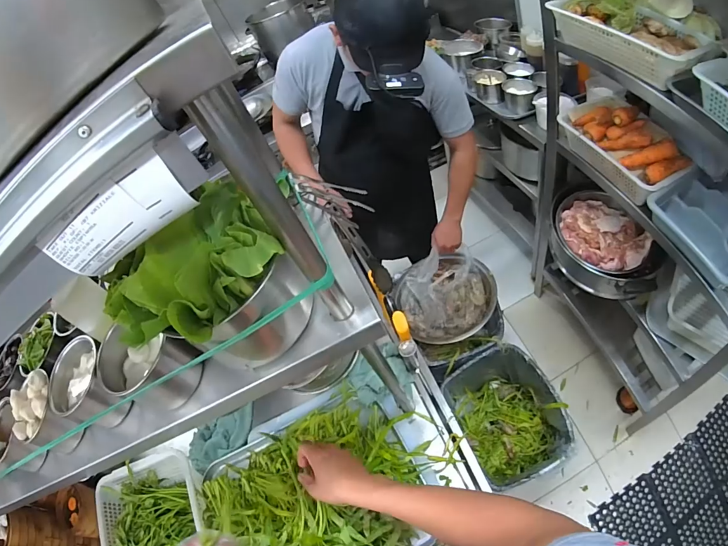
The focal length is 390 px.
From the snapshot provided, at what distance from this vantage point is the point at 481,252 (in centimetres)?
185.4

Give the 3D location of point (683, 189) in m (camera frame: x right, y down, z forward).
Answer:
(0.779, -0.231, 0.699)

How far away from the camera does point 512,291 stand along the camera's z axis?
1.75 metres

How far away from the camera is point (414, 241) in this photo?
150.0 cm

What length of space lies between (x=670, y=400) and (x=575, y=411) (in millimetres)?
493

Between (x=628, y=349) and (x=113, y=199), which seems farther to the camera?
(x=628, y=349)

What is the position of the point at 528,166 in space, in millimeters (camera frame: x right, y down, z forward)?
(630, -420, 1372)

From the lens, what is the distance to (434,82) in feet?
2.82

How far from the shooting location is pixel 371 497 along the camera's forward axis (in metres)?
0.45

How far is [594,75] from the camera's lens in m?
1.07

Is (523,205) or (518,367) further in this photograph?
(523,205)

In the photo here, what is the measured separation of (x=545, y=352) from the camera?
1.52 meters

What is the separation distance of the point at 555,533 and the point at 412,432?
0.43 m

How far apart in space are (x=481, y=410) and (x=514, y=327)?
595 millimetres

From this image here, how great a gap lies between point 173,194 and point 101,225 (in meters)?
0.06

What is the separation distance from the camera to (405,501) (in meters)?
0.43

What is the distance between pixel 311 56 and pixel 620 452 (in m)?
1.70

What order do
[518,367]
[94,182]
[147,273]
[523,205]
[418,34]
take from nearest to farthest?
[94,182] < [147,273] < [418,34] < [518,367] < [523,205]

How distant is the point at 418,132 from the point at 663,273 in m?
0.84

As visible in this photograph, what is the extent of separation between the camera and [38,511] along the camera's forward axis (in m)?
0.56

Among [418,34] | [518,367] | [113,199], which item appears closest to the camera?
[113,199]

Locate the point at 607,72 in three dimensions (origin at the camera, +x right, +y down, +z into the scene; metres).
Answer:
(0.661, -0.564, 0.806)

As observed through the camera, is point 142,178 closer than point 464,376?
Yes
